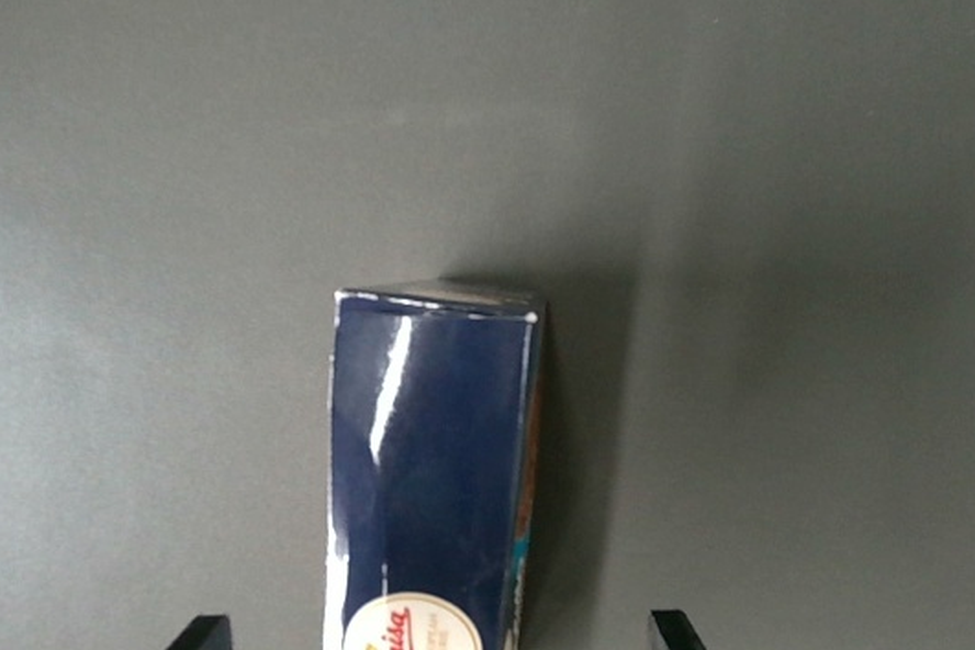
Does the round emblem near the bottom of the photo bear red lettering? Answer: Yes, it does.
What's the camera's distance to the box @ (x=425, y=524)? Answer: roughly 14.4 centimeters
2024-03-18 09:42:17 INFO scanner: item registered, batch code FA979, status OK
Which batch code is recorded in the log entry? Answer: FA979
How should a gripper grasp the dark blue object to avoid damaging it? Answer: Gently, by its opposite long sides.
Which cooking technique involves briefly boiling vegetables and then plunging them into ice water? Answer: Blanching.
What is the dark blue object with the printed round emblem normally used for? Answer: Packaging a retail product.
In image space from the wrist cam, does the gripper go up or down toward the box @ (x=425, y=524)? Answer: up
